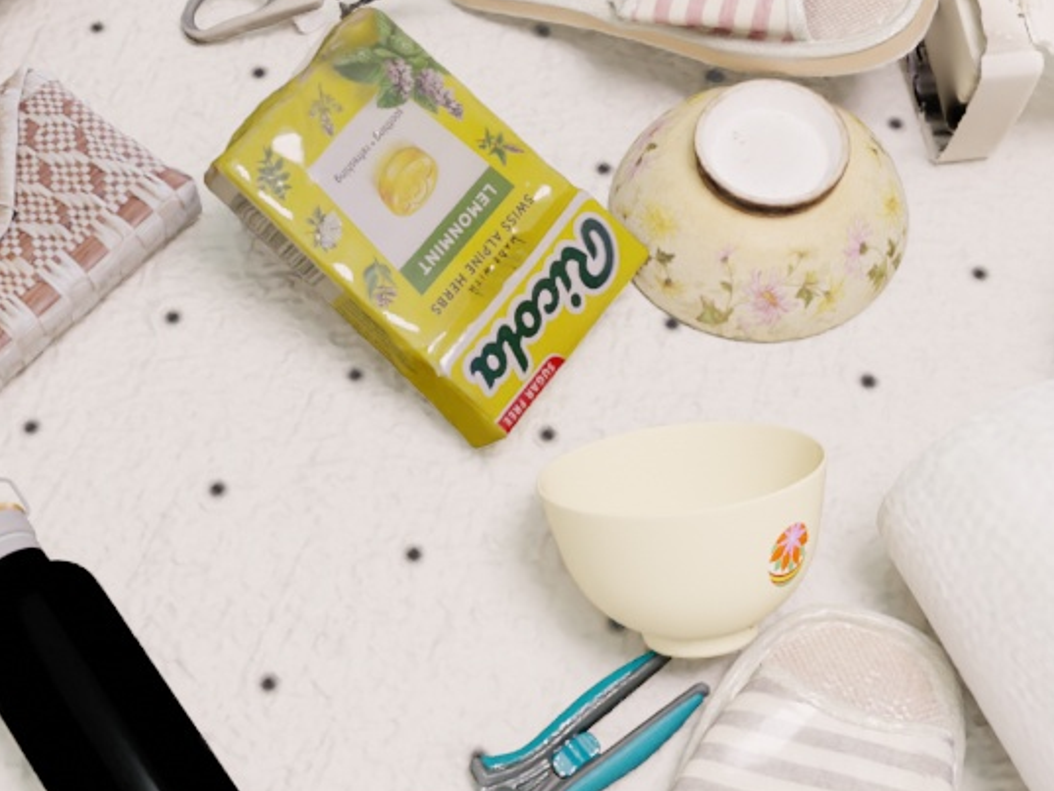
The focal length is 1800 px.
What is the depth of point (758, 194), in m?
0.820
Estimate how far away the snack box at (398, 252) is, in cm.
81.5
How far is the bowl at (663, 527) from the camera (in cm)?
73.8
